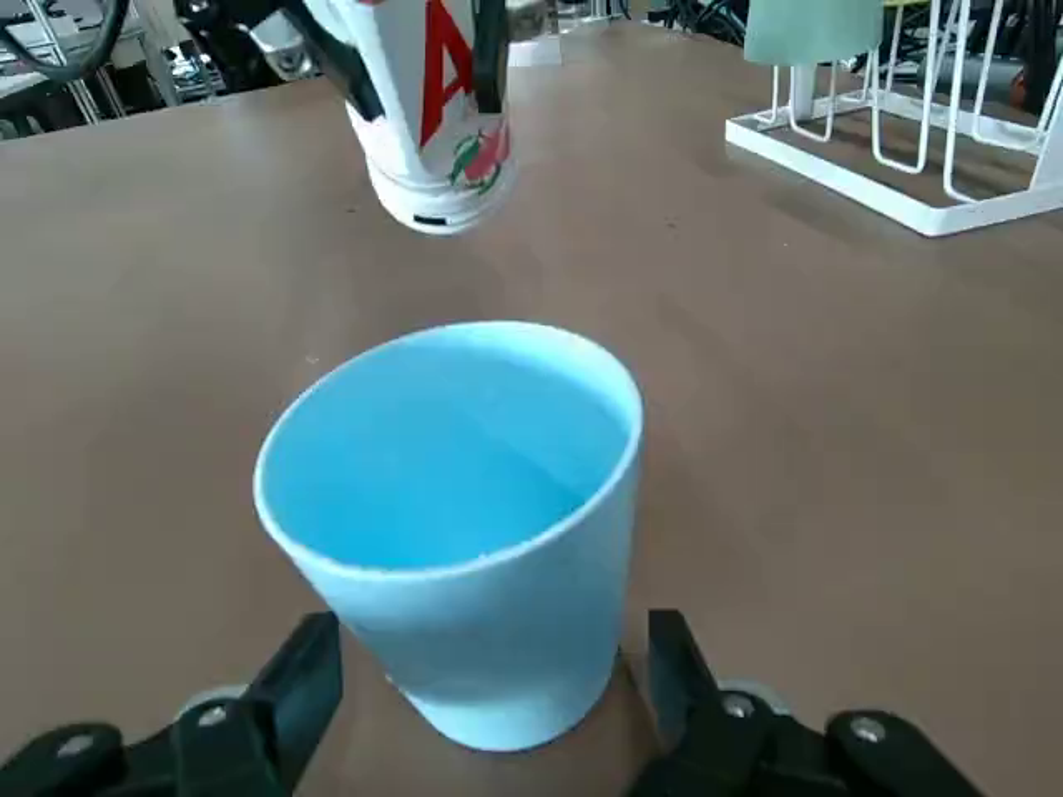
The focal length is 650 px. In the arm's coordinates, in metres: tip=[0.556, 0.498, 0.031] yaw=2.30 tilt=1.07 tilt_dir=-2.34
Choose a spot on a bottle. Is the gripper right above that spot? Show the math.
Bottle: pixel (427, 117)
Spot straight below the gripper: (514, 683)
Error right in the image ≈ -0.009 m
Error up in the image ≈ 0.104 m
Image right, in the arm's axes = (cos(yaw), sin(yaw)) = (cos(2.30), sin(2.30)) = (-0.666, 0.746)
Image up, in the arm's axes = (-sin(yaw), cos(yaw)) = (-0.746, -0.666)
Move = error right * image right + error up * image up = -0.009 * (-0.666, 0.746) + 0.104 * (-0.746, -0.666) = (-0.072, -0.076) m
Target = tip + move = (0.556, 0.498) + (-0.072, -0.076) = (0.484, 0.422) m
Distance to move = sqrt((-0.072)^2 + (-0.076)^2) = 0.105 m
Lined up (within 0.02 m)? 0.105 >= 0.02, so no
